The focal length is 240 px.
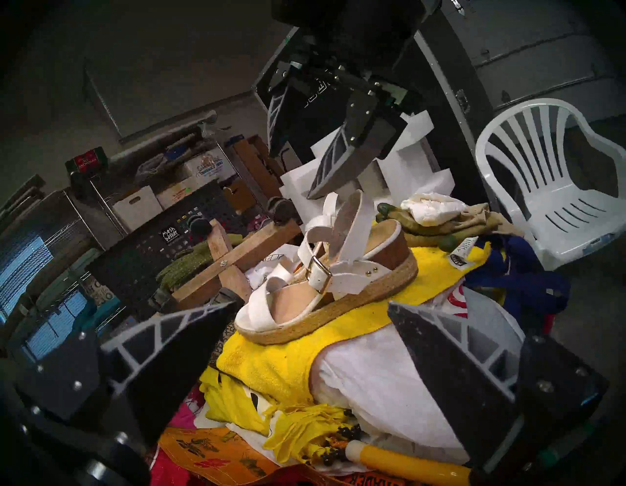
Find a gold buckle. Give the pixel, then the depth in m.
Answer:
(320, 272), 0.205 m

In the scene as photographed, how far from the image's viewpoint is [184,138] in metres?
2.14

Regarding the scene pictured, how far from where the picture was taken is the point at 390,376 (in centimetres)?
17.9

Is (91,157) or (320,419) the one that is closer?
(320,419)

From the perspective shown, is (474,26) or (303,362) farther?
(474,26)

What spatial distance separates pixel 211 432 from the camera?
11.49 inches

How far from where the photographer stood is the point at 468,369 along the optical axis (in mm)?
62

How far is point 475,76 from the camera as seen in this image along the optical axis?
122.3 centimetres

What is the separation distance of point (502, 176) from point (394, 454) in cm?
125.0

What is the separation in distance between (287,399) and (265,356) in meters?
0.06

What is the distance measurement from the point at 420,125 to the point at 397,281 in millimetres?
851

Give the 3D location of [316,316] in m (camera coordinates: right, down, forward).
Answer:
(0.005, 0.081, 0.254)

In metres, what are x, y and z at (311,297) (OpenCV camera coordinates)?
(0.000, 0.065, 0.272)

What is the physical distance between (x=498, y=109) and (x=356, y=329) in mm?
3192

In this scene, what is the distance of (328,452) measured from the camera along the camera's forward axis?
18.2cm

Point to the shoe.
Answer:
[324, 297]

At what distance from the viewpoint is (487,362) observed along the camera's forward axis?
6.0 cm

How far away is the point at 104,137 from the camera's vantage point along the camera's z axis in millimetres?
1931

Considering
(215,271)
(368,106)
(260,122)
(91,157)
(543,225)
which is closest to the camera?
(368,106)
